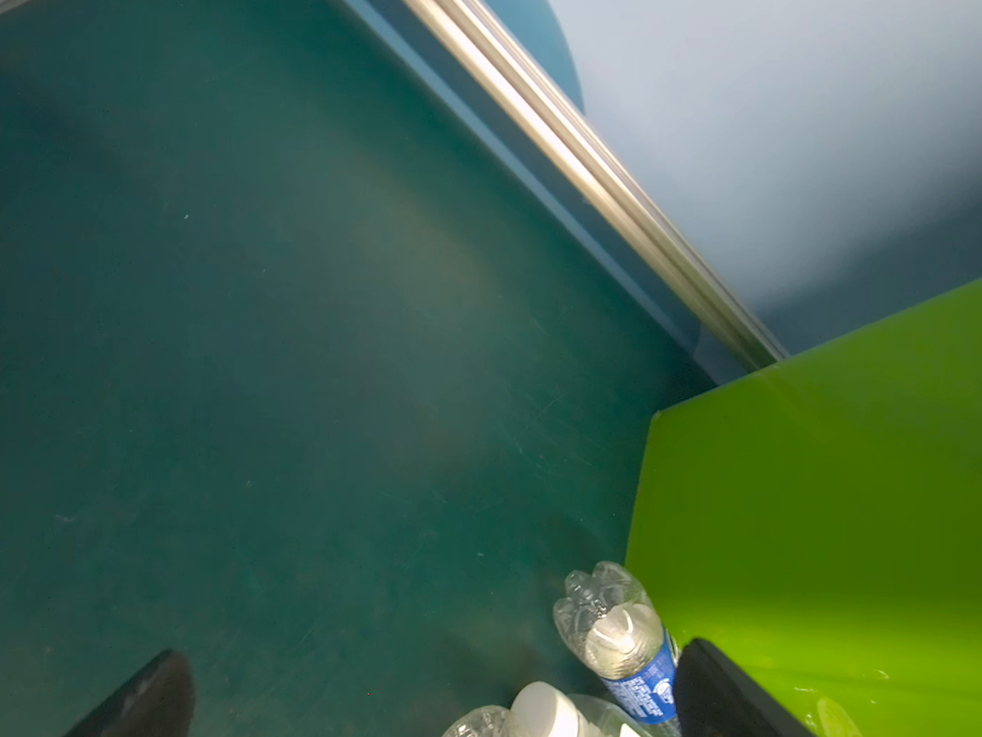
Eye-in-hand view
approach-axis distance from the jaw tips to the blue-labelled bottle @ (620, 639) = 13.7 centimetres
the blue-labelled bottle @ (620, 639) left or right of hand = right
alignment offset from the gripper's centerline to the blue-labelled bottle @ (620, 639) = right 12.1 centimetres and down 17.7 centimetres
